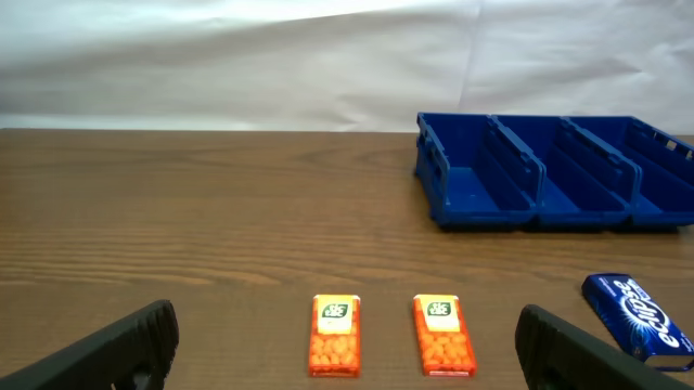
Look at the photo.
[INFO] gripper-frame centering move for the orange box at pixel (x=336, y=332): left: 1 centimetre / down: 14 centimetres
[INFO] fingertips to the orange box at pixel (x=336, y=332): 18 centimetres
